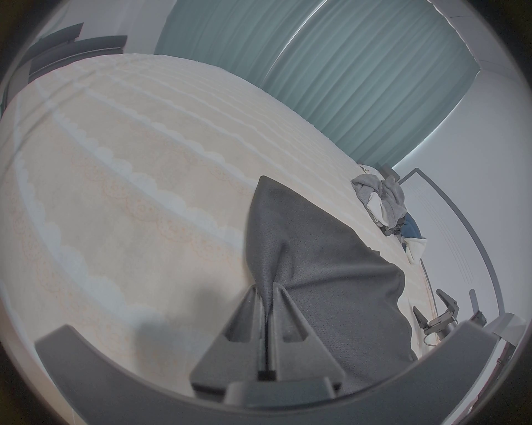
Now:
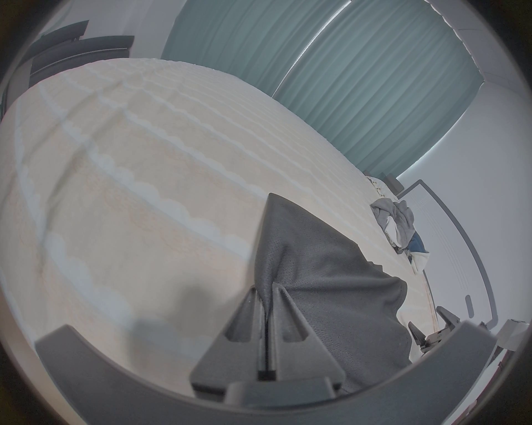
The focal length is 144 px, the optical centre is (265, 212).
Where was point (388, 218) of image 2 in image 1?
[372, 194]
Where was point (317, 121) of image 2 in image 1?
[306, 110]
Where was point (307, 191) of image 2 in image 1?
[234, 137]
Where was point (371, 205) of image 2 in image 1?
[353, 181]
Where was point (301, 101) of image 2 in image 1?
[290, 90]
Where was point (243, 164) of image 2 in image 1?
[160, 111]
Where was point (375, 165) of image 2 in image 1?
[369, 155]
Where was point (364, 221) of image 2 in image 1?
[331, 187]
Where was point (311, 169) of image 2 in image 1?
[259, 128]
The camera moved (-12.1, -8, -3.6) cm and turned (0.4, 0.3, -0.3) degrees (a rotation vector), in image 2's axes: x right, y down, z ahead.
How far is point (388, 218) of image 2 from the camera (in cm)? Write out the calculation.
Match in image 1: (372, 194)
Lens distortion: too large to triangulate
Estimated depth: about 44.9 cm
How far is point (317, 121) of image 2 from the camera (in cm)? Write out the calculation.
Match in image 1: (306, 110)
Lens distortion: too large to triangulate
Estimated depth: about 127.6 cm
